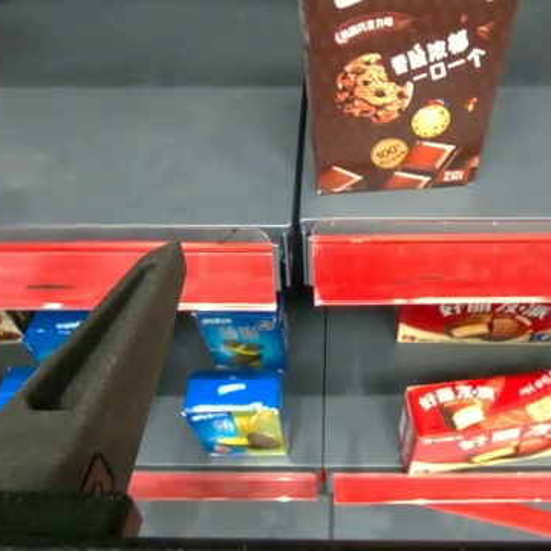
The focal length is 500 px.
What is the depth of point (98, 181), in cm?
30.1
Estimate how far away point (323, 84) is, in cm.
23.6
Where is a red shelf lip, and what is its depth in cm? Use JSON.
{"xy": [17, 274], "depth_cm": 27.8}
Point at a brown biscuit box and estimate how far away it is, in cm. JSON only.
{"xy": [404, 55], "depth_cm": 23.1}
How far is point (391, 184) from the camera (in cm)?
29.6
